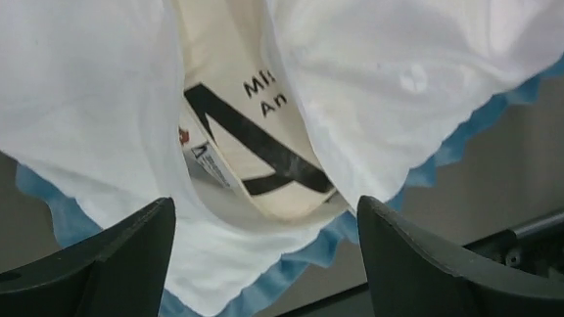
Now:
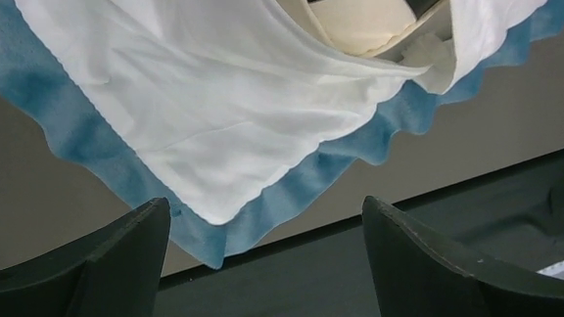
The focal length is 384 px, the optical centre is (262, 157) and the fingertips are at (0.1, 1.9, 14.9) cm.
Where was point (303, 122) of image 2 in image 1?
[266, 244]
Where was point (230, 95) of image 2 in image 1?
[213, 231]
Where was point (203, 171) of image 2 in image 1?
[197, 282]
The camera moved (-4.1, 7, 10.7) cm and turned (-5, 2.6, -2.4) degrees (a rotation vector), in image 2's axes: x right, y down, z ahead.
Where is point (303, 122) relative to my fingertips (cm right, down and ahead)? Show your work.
Match in image 1: (266, 244)
Lens distortion: small
Corrected for the turn = (266, 244) rotated by (5, -2.6, 2.4) degrees = (246, 209)
Parallax in y = 209 - 122 = 87 px
Pixels from centre = 209 - 157 = 52 px
Depth = (focal length · move down - pixels from centre · move ahead) / parallax = (384 · 7 - 52 · 10.7) / 87 = (2688 - 556.4) / 87 = 2131.6 / 87 = 24.5 cm
Right of the camera = (x - centre x) · depth / focal length = (303 - 262) · 24.5 / 384 = 2.6 cm
Down from the camera = (y - centre y) · depth / focal length = (122 - 157) · 24.5 / 384 = -2.2 cm
From the fingertips = (right, down, depth) - fingertips = (2.6, -2.2, 24.5) - (0.1, 1.9, 14.9) = (2.5, -4.1, 9.6) cm
Is that point where the fingertips would close? no
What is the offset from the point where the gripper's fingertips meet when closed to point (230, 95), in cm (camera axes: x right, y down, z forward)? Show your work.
Match in image 1: (213, 231)
Lens distortion: small
Corrected for the turn = (213, 231) rotated by (5, -2.6, 2.4) degrees = (194, 195)
Parallax in y = 195 - 95 = 100 px
Pixels from centre = 195 - 157 = 38 px
Depth = (focal length · move down - pixels from centre · move ahead) / parallax = (384 · 7 - 38 · 10.7) / 100 = (2688 - 406.6) / 100 = 2281.4 / 100 = 22.8 cm
Right of the camera = (x - centre x) · depth / focal length = (230 - 262) · 22.8 / 384 = -1.9 cm
Down from the camera = (y - centre y) · depth / focal length = (95 - 157) · 22.8 / 384 = -3.7 cm
From the fingertips = (right, down, depth) - fingertips = (-1.9, -3.7, 22.8) - (0.1, 1.9, 14.9) = (-2.0, -5.6, 7.9) cm
Is that point where the fingertips would close? no
